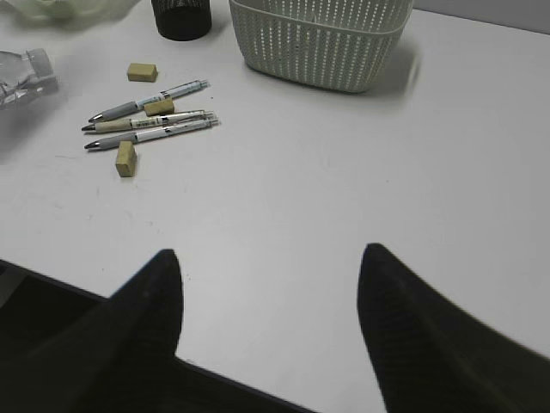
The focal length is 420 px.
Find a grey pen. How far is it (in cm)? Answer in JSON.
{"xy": [129, 107], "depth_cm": 48.7}
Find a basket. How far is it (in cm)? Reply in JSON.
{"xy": [335, 45], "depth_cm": 46.1}
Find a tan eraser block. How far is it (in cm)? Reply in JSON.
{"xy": [126, 158], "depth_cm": 42.0}
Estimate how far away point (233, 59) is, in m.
0.559
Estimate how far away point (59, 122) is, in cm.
48.2
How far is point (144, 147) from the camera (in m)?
0.460
